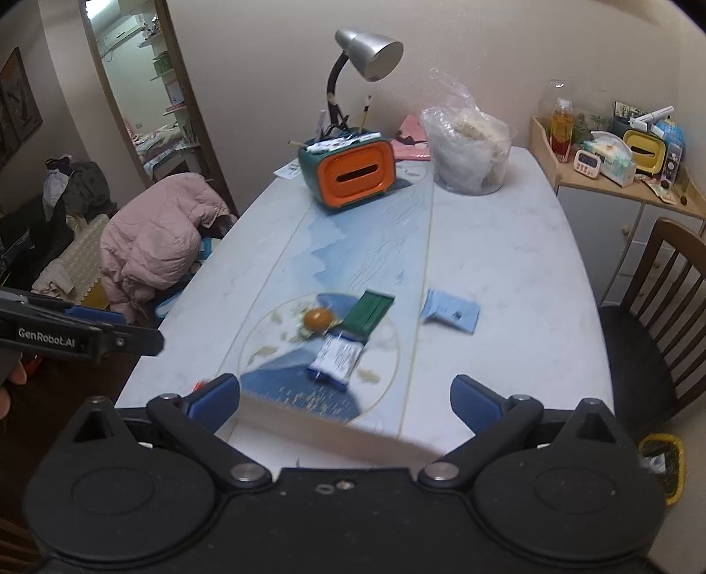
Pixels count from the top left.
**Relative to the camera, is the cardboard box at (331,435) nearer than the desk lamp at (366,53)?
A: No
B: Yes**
B

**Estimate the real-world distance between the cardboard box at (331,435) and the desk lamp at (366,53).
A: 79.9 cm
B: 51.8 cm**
A

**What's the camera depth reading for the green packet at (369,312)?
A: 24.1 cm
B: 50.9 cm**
B

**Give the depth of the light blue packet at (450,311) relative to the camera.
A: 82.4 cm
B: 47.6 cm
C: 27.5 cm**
B

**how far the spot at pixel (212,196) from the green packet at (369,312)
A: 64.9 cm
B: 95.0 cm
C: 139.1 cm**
B

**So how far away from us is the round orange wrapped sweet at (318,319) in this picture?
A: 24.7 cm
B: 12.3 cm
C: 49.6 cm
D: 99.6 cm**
C

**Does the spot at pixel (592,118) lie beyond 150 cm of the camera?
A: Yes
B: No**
B

